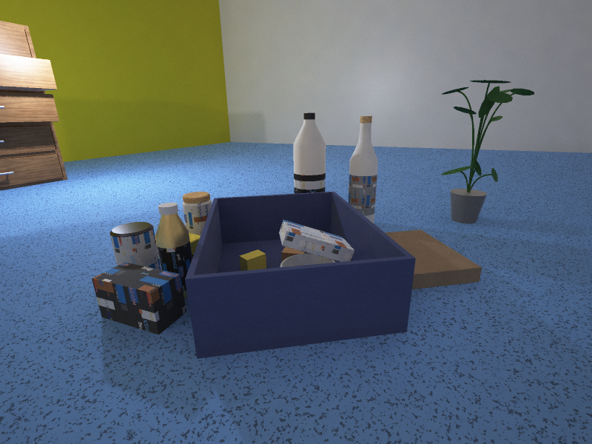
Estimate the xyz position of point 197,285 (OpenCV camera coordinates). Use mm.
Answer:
(-121, 78, 379)

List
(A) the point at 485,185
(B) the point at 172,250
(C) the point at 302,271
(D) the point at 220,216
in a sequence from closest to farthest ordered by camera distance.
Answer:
1. (C) the point at 302,271
2. (B) the point at 172,250
3. (D) the point at 220,216
4. (A) the point at 485,185

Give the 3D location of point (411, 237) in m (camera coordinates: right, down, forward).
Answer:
(0.269, 0.037, 0.719)

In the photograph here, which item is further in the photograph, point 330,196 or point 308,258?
point 330,196

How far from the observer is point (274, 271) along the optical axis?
390mm

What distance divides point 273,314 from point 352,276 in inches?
4.60

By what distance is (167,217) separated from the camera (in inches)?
20.15

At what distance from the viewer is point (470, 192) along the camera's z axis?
2.935 ft

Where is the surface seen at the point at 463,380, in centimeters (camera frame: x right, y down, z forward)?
(20.2, 19.1, 37.2)

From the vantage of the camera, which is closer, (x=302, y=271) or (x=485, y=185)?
(x=302, y=271)

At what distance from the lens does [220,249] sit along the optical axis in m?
0.739

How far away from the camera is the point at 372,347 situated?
0.428 metres

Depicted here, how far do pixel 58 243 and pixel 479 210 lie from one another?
3.778 feet

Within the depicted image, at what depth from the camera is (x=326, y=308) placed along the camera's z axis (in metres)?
0.421

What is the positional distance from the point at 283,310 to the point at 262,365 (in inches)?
2.90

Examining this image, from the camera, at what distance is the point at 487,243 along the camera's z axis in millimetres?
763

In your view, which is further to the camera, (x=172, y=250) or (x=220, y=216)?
(x=220, y=216)

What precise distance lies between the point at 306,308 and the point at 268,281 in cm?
6.8

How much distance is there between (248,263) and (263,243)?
16.5 cm

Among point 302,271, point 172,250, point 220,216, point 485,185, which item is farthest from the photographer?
point 485,185

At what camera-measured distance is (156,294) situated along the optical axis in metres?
0.446

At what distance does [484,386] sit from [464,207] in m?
0.623

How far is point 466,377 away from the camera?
37.6 centimetres
